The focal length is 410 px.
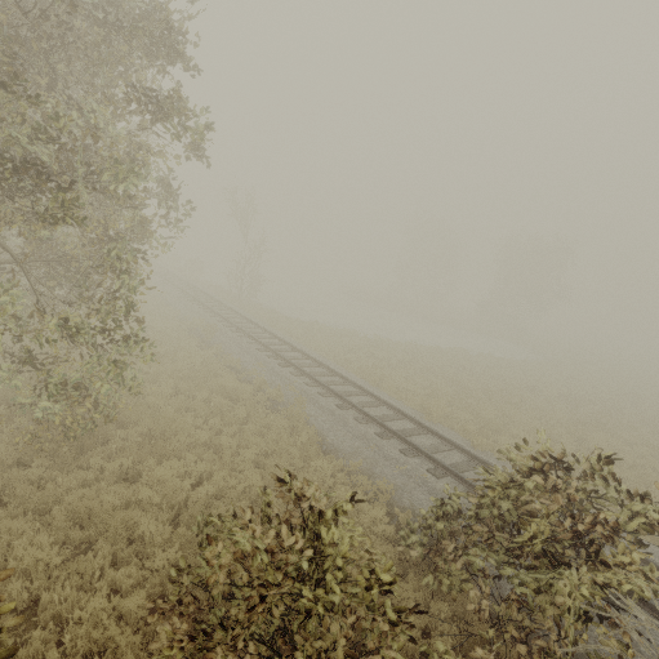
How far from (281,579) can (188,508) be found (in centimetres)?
508

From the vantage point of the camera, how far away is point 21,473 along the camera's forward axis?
24.7ft

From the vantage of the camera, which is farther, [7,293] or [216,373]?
[216,373]

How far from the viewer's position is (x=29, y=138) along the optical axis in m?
4.69

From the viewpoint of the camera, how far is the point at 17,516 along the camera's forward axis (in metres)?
6.86

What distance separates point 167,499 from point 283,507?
7.69ft

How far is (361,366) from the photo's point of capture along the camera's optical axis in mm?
19822

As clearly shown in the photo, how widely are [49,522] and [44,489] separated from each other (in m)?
0.89

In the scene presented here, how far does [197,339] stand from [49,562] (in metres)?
13.3

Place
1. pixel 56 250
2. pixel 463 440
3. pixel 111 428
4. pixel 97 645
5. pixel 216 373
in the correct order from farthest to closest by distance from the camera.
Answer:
1. pixel 216 373
2. pixel 463 440
3. pixel 111 428
4. pixel 56 250
5. pixel 97 645

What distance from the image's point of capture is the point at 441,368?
25.2 m

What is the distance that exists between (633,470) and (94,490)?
16834 millimetres

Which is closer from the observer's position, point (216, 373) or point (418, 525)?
point (418, 525)

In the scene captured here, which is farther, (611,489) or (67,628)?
(611,489)

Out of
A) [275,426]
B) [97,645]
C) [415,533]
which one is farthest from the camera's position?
[275,426]

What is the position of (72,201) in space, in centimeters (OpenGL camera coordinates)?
(-315, 156, -479)

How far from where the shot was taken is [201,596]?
6.14 meters

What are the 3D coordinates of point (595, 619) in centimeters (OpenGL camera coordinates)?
(451, -497, -757)

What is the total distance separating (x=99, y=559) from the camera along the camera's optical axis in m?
6.47

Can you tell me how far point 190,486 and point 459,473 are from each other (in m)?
6.63

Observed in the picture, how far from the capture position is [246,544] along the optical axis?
13.0 ft
